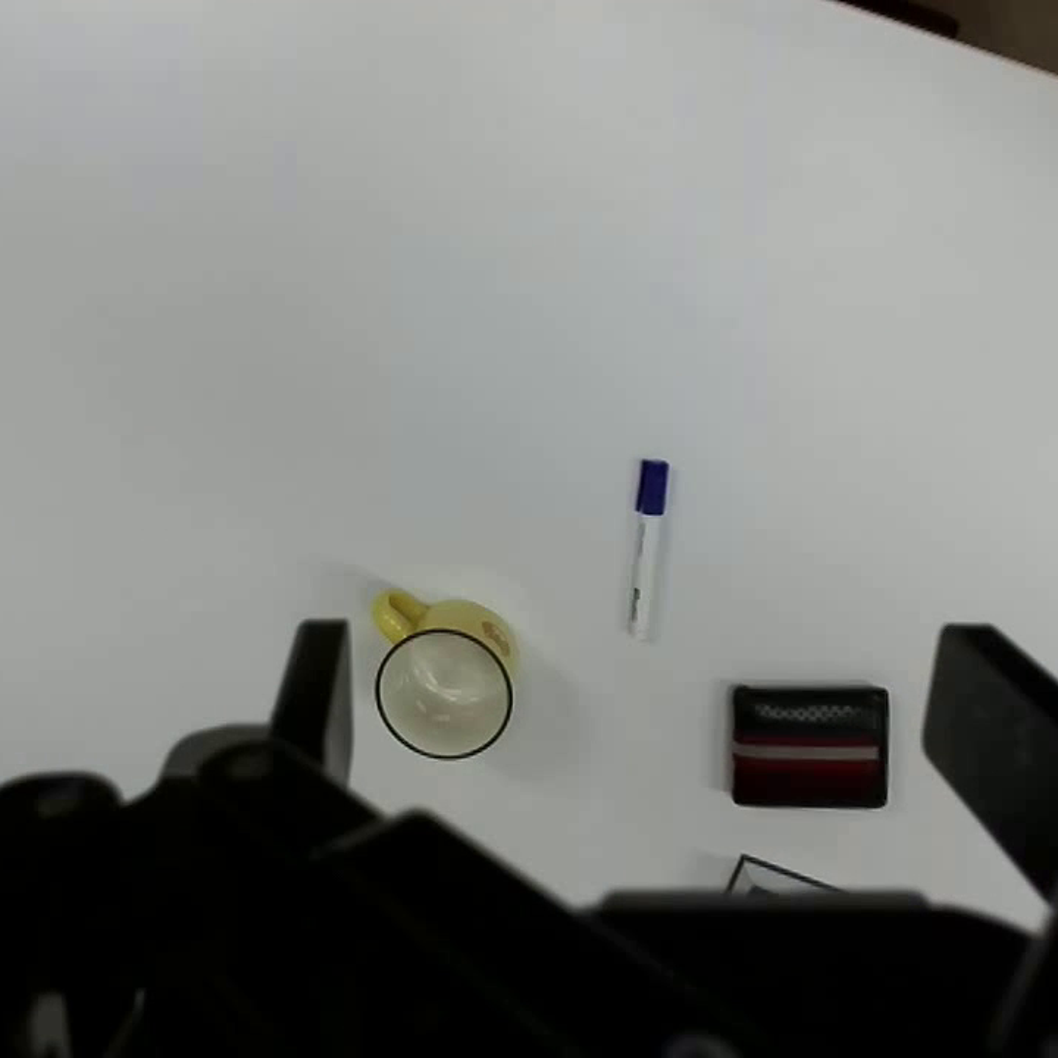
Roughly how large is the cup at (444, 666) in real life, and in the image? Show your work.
True size: about 11.2 cm
Edges: (444, 601), (444, 758)
Size in pixels = 758 - 601 = 157 px
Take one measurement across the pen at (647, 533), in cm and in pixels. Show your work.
True size: about 13.3 cm
Edges: (636, 638), (655, 460)
Size in pixels = sqrt((655 - 636)^2 + (638 - 460)^2) = 179 px
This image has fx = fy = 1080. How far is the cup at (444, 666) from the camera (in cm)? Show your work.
Depth = focal length * true size / size in pixels = 1080 * 11.2 / 157 = 77.0 cm
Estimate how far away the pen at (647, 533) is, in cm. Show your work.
Depth = focal length * true size / size in pixels = 1080 * 13.3 / 179 = 80.2 cm
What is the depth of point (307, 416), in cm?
79.9
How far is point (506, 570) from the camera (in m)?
0.802
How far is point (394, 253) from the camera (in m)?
0.758
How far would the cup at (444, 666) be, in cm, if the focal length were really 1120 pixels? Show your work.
Depth = focal length * true size / size in pixels = 1120 * 11.2 / 157 = 79.9 cm
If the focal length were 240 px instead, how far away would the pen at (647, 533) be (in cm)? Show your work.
Depth = focal length * true size / size in pixels = 240 * 13.3 / 179 = 17.8 cm
